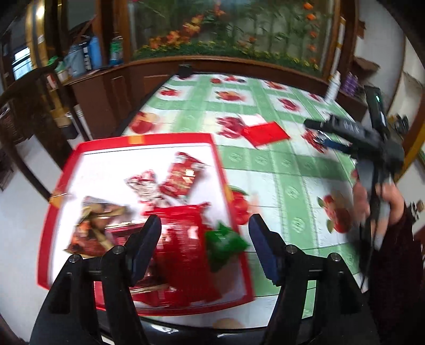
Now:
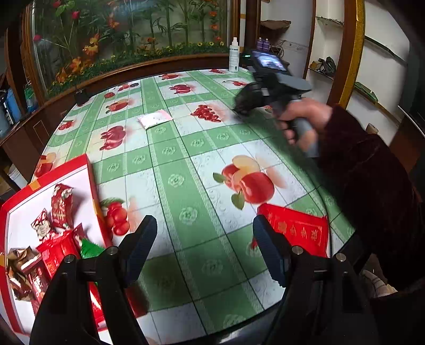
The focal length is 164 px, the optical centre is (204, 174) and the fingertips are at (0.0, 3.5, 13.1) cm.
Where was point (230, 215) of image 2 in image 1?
[324, 234]
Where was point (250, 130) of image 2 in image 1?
[343, 171]
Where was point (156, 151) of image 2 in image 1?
[276, 160]
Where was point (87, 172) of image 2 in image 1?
[210, 151]
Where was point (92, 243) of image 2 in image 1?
[224, 226]
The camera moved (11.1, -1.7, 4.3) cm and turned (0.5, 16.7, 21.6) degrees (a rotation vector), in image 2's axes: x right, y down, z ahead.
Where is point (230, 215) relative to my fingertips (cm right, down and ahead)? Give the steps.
Same point in image 1: (324, 234)
Lens distortion: too large to triangulate
Depth by eye: about 19.1 cm
Right of the camera: about 3.1 cm
Down from the camera: about 5.0 cm
Offset = (right, down, depth) - fingertips = (3.1, 5.0, 19.1) - (0.0, 3.5, 13.1) = (3.1, 1.5, 6.0) cm
If I closed now, would that point be between the fingertips? no
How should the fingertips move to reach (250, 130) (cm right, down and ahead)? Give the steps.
Same point in image 1: (343, 171)
Lens distortion: too large to triangulate
Depth by eye: about 31.0 cm
Right of the camera: about 9.2 cm
Down from the camera: about -8.7 cm
Offset = (right, down, depth) - fingertips = (9.2, -8.7, 31.0) - (0.0, 3.5, 13.1) = (9.2, -12.2, 17.9) cm
If I closed now, would that point be between the fingertips? no
